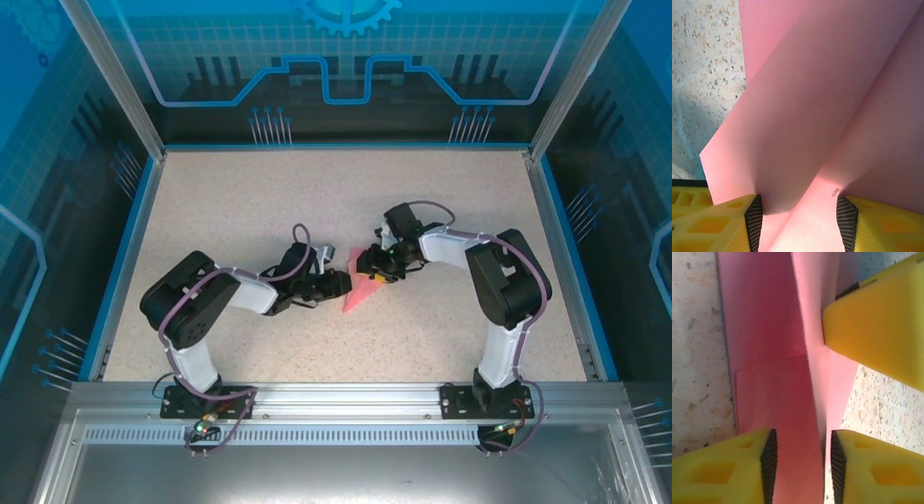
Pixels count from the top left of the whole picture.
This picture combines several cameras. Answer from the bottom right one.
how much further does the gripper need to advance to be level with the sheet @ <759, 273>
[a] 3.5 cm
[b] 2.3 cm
a
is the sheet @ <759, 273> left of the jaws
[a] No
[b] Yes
b
